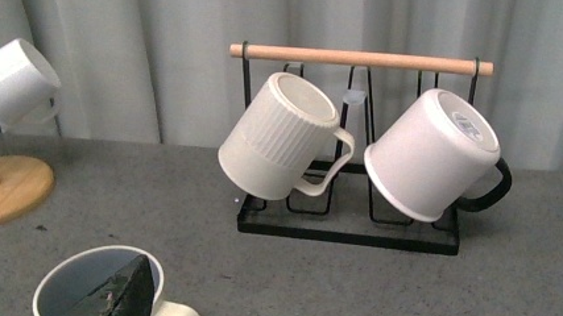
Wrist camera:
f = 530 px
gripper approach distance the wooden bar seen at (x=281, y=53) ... 412 mm
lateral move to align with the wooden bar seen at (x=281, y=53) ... left: 43 mm
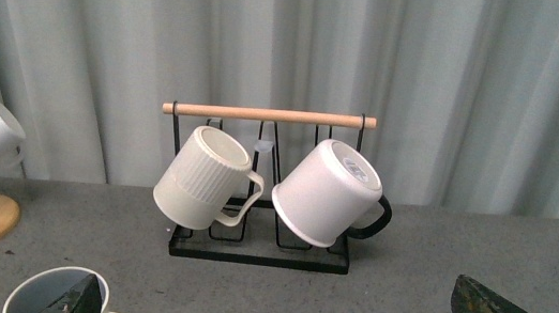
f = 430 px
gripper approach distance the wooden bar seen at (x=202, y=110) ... 412 mm
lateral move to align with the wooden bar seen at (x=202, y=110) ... left: 45 mm
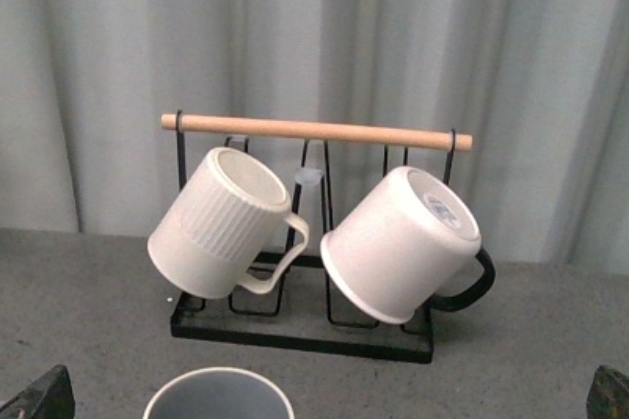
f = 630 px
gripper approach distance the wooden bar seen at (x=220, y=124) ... 414 mm
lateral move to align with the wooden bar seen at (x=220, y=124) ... left: 48 mm
